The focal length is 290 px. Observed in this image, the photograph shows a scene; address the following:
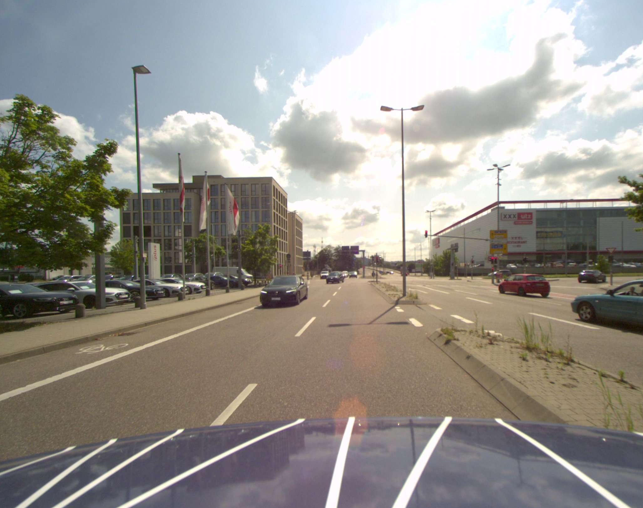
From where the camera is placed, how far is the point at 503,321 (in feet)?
28.4

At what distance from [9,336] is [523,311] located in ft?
55.9

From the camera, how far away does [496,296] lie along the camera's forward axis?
1748 centimetres

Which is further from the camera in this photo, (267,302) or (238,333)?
(267,302)

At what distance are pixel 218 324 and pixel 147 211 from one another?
83687 millimetres

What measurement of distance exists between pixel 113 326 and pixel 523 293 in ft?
67.3

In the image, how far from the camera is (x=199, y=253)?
150ft

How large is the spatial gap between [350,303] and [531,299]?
10.6 meters

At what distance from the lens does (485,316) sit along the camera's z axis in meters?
9.54

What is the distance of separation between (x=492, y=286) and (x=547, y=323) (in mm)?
20818

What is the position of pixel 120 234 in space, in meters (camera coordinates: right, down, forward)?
(-51.85, -4.71, 82.29)

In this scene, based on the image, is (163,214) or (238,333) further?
(163,214)

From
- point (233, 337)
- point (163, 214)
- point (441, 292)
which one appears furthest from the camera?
point (163, 214)

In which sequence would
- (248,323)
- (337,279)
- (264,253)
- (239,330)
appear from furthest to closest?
(337,279) → (264,253) → (248,323) → (239,330)

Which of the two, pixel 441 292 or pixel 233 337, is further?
pixel 441 292

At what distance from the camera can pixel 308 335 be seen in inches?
298

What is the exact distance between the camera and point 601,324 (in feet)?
24.0

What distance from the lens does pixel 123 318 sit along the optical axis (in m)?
11.4

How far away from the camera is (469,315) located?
9922 millimetres

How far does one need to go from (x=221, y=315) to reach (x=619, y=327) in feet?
45.1

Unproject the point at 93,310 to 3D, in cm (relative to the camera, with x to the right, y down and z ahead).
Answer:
(-1044, 267, 1439)

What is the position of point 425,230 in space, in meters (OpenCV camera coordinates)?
(12.49, -2.77, 32.64)

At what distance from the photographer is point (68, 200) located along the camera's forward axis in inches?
366
